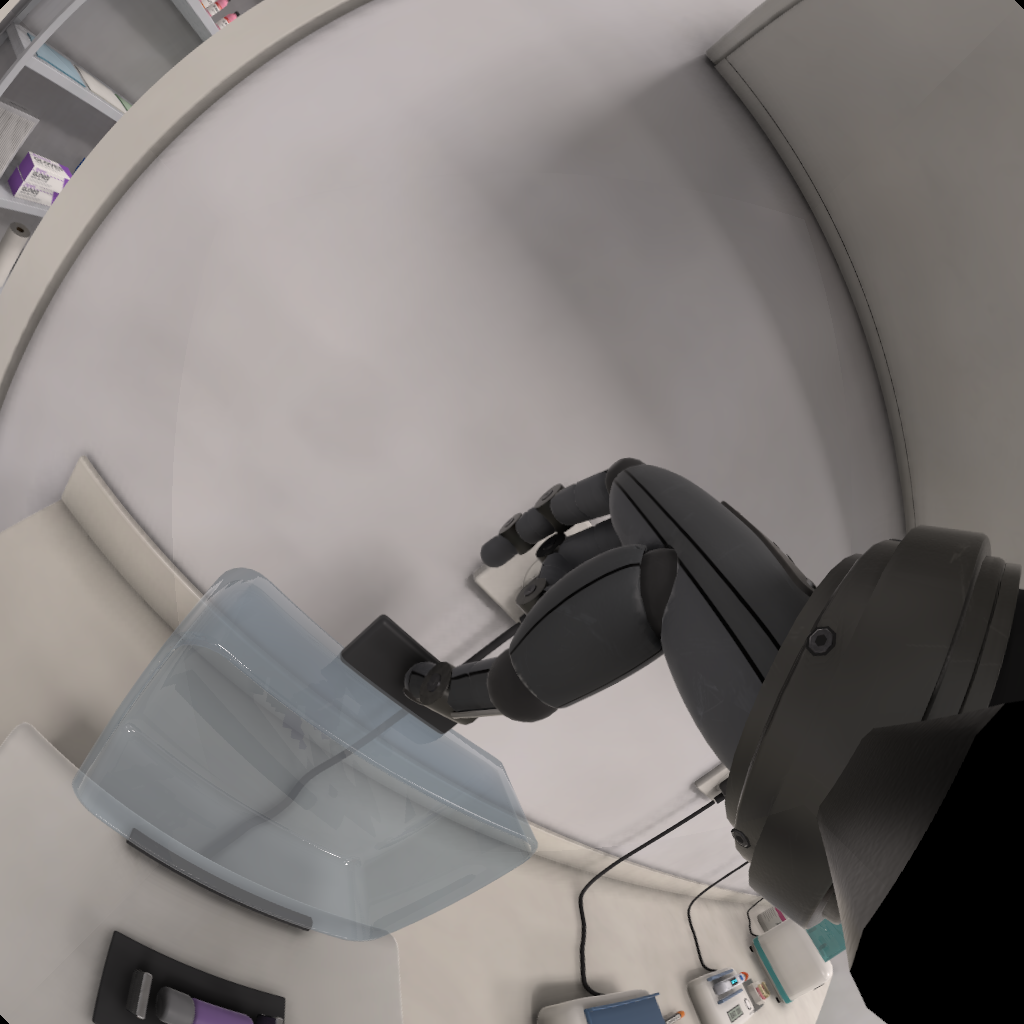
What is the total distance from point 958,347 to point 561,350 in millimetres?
321

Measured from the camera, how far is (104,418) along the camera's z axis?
208mm

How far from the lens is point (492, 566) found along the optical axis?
0.17 m

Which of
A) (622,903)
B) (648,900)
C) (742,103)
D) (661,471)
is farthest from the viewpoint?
(648,900)

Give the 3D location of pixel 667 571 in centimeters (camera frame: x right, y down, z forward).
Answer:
(2.9, 1.1, 7.7)

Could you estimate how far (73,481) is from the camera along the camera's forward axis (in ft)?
0.68

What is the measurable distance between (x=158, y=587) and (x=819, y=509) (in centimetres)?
56.3

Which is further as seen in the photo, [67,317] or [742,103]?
[742,103]

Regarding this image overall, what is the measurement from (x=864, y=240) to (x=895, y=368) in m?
0.12

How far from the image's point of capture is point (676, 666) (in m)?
0.07

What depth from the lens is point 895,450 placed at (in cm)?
32.9

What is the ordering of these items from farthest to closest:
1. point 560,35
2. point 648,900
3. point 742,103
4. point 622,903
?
point 648,900
point 622,903
point 742,103
point 560,35

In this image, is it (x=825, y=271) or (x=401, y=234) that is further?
(x=825, y=271)

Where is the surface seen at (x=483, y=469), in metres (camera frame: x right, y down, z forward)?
(-0.018, -0.027, 0.271)

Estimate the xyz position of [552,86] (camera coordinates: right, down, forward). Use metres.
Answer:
(0.027, -0.283, 0.187)

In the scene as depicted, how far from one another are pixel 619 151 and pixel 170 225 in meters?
0.30

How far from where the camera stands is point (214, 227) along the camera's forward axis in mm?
186

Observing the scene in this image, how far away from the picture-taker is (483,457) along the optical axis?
268mm

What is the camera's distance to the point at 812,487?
32.2cm

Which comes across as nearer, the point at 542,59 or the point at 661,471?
the point at 661,471

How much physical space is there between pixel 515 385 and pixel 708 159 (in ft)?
0.76

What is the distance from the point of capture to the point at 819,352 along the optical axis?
0.28m

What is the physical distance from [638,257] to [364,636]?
26.6 centimetres
